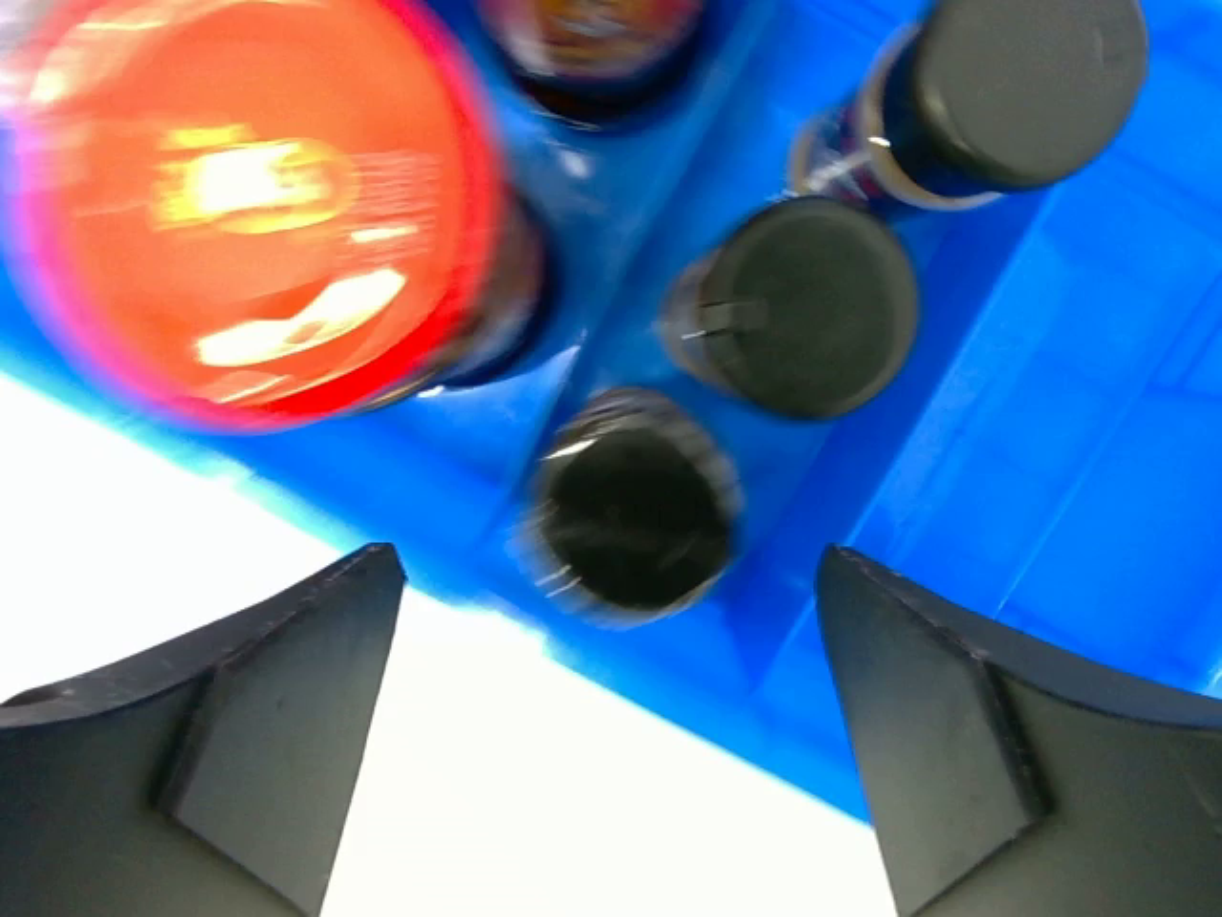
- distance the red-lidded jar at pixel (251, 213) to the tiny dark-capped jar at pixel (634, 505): 77 millimetres
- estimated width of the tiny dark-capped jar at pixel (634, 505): 41 millimetres
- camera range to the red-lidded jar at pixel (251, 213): 102 millimetres
